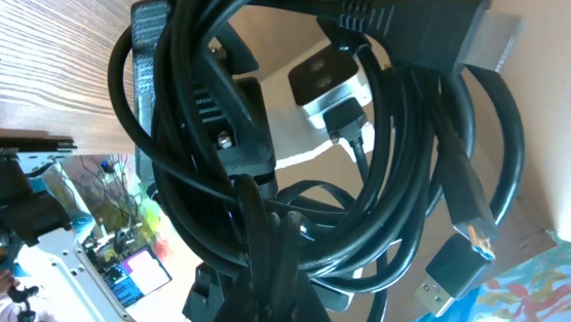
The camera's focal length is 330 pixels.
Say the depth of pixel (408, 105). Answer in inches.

5.1 in.

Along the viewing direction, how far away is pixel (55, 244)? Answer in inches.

16.8 in.

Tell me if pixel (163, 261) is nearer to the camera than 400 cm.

Yes.

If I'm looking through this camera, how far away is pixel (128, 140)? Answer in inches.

30.2 in.

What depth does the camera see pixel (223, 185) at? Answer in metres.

0.122 m.

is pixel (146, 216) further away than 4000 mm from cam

No.

